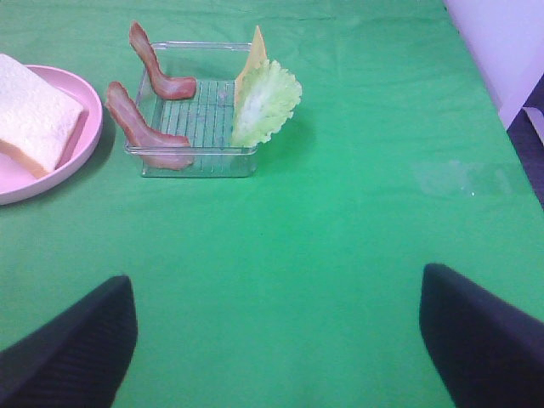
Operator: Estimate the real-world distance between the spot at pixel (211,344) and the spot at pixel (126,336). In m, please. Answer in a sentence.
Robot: A straight line from the spot at pixel (211,344) to the spot at pixel (126,336) would be 0.250m long.
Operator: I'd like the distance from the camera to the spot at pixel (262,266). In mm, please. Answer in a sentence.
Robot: The spot at pixel (262,266) lies at roughly 390mm from the camera.
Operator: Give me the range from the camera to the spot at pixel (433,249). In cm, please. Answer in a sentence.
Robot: The spot at pixel (433,249) has a depth from the camera of 41.1cm.
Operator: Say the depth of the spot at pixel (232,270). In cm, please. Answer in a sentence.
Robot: The distance between the lens and the spot at pixel (232,270) is 38.6cm.
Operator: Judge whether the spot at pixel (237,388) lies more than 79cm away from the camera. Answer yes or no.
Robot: No.
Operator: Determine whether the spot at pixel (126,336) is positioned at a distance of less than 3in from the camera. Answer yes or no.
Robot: No.
